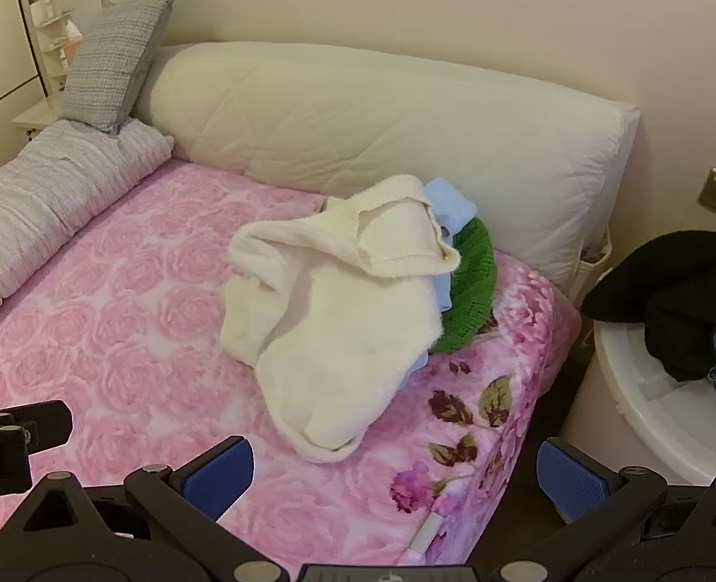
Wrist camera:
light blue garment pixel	(450, 206)
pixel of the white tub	(697, 432)
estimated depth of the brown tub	Not in the image
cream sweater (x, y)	(336, 318)
